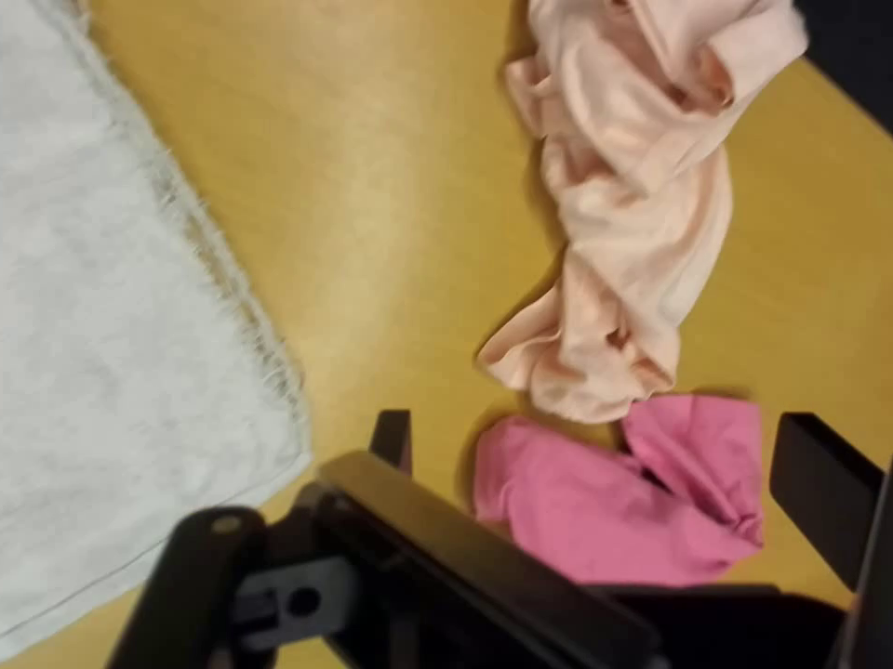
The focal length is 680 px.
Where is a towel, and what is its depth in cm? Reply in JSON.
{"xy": [54, 279], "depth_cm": 32.1}
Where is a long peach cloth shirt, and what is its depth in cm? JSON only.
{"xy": [633, 196], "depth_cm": 42.1}
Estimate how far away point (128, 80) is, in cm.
31.2
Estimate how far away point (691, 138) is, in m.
0.39
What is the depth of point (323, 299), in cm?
37.8
